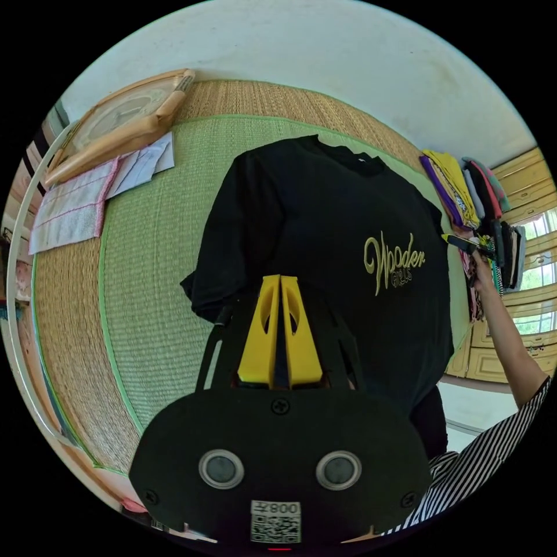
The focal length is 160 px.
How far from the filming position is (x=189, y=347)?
17.8 cm

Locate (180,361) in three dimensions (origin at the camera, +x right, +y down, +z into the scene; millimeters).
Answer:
(-127, 98, 172)

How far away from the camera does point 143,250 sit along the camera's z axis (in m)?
0.172

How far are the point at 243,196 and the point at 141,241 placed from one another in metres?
0.159

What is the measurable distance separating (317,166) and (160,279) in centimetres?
32.5

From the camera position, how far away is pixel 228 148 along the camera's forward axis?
22.0 centimetres

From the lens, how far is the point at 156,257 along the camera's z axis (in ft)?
0.580

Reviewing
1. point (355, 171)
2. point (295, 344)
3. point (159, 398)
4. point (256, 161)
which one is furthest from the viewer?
point (355, 171)

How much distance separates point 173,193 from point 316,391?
0.280 meters

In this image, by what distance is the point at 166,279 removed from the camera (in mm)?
179

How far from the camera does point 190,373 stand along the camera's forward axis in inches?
6.79

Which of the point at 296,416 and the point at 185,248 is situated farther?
the point at 185,248

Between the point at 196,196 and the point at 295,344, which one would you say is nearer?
the point at 295,344

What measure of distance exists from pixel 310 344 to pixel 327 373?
16 mm

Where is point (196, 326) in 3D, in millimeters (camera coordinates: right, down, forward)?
(-104, 53, 184)

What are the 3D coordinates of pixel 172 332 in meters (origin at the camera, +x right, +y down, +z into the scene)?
(-0.135, 0.061, 0.174)

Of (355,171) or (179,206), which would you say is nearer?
(179,206)

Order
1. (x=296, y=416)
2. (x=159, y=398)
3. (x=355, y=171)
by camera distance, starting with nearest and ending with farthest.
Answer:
1. (x=296, y=416)
2. (x=159, y=398)
3. (x=355, y=171)

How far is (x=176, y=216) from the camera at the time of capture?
18.9 centimetres

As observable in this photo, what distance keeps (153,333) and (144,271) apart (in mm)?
81

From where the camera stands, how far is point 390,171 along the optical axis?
327 mm

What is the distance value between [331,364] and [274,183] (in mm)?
266

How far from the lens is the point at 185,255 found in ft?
0.620
